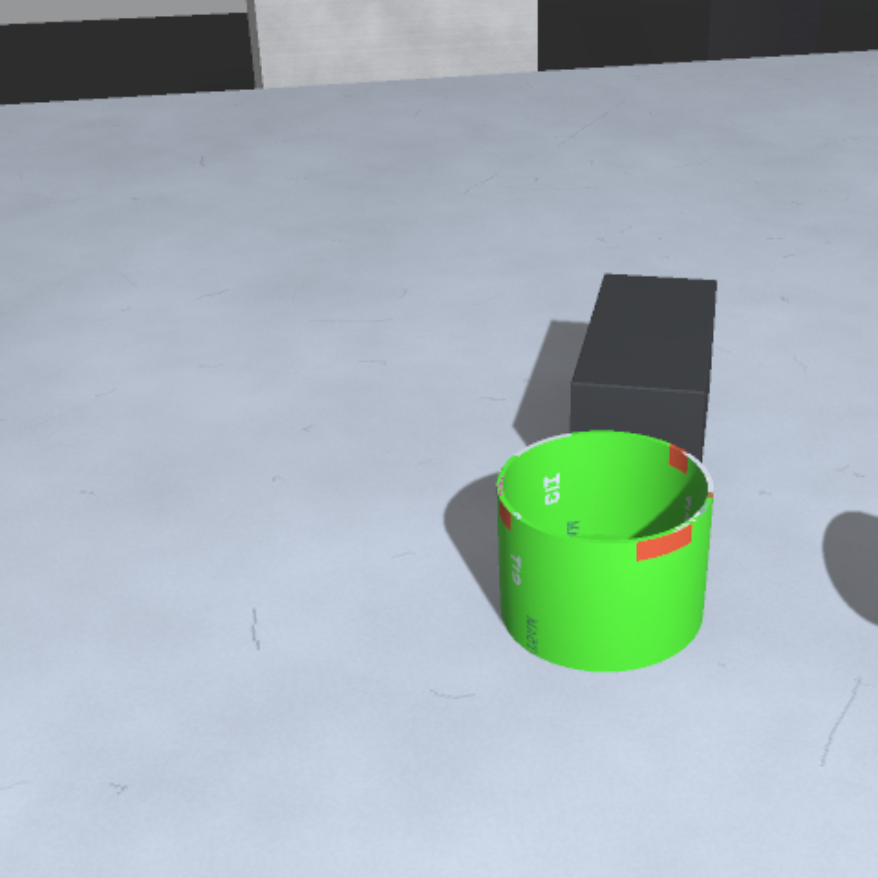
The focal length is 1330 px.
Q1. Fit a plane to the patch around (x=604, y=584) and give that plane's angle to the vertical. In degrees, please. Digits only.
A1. 0

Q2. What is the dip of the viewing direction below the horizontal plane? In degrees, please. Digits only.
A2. 29

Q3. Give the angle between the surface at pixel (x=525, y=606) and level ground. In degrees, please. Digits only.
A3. 89

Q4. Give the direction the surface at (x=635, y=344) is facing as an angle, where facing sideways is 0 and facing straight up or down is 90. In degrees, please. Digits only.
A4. 90

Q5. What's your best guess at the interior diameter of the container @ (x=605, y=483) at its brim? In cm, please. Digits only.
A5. 4.0

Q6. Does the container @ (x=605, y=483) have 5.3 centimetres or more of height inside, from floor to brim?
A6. no

